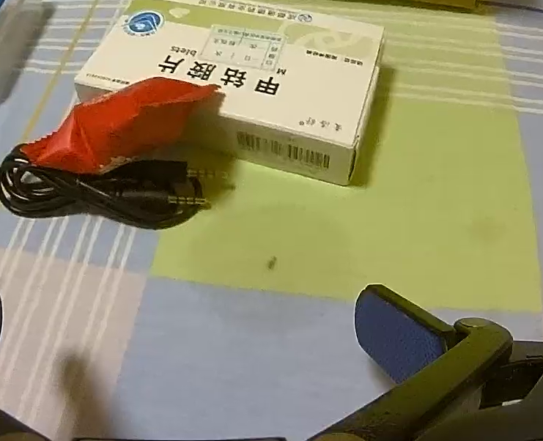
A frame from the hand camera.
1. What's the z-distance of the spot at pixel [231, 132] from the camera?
8.3 in from the camera.
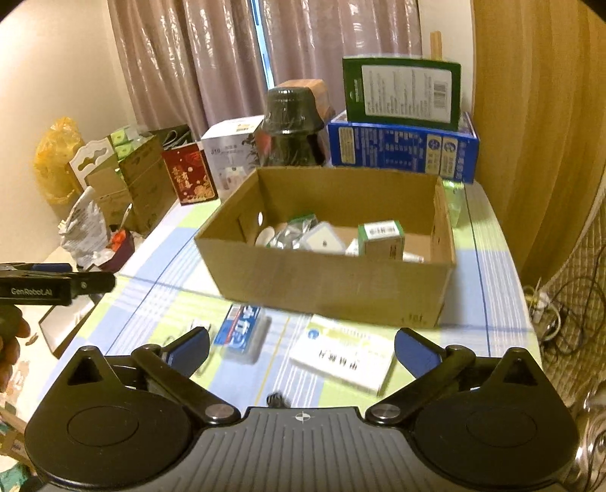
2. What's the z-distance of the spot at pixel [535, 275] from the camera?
29.7 in from the camera.
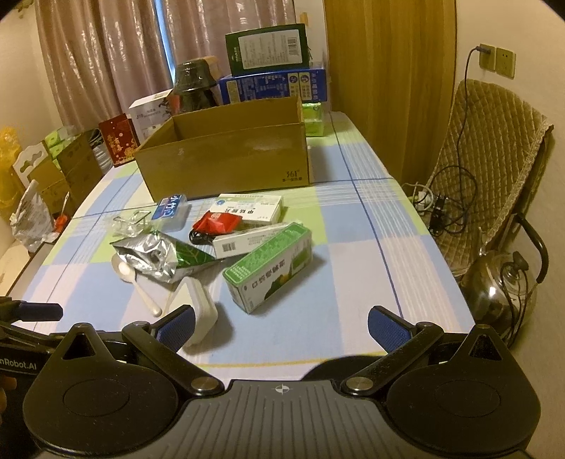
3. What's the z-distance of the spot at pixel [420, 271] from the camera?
12.9 in from the camera.
